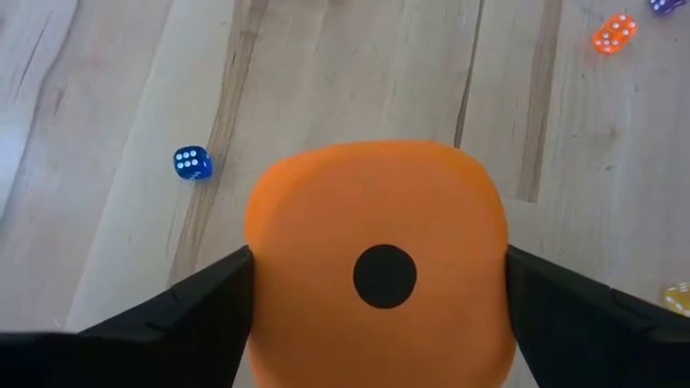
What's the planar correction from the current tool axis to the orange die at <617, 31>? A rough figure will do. right: 13 cm and up: 8 cm
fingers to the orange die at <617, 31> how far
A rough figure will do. approximately 18 cm
